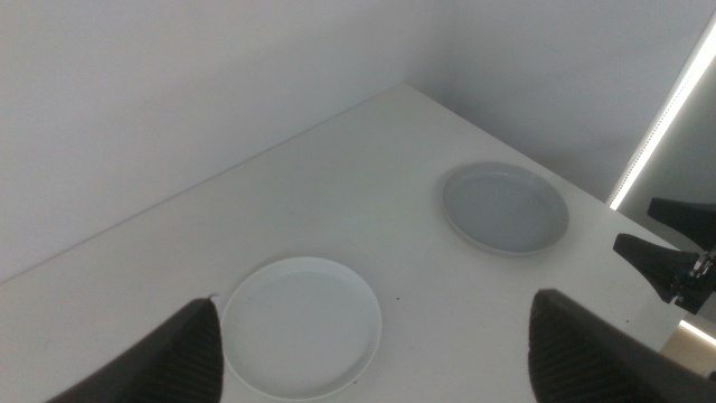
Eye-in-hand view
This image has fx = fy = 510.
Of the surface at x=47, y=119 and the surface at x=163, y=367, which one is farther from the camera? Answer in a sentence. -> I think the surface at x=47, y=119.
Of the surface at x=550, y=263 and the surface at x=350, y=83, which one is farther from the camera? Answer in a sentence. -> I think the surface at x=350, y=83.
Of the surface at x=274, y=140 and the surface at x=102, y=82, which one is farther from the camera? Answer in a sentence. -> I think the surface at x=274, y=140.
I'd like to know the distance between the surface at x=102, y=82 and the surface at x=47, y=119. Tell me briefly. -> 2.8 in
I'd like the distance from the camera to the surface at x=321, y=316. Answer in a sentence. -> That's 24.5 in.
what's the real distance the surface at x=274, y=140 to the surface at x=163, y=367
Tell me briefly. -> About 30.0 in apart.
